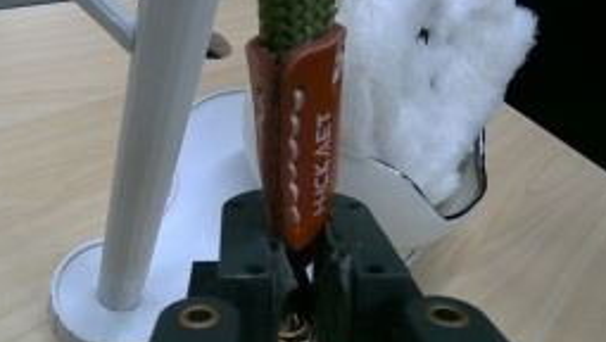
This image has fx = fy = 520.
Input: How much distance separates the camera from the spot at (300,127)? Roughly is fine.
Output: approx. 7 centimetres
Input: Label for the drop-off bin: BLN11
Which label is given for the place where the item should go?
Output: The item should go to the bin labelled BLN11.
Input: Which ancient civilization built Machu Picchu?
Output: The Inca
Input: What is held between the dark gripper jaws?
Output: The stitched orange-brown leather-like piece
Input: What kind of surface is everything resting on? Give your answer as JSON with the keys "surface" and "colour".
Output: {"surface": "table with a wood-grain look", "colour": "light brown"}
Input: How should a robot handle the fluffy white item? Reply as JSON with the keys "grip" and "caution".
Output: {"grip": "gentle, with light pressure", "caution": "avoid snagging or pulling the fluff"}
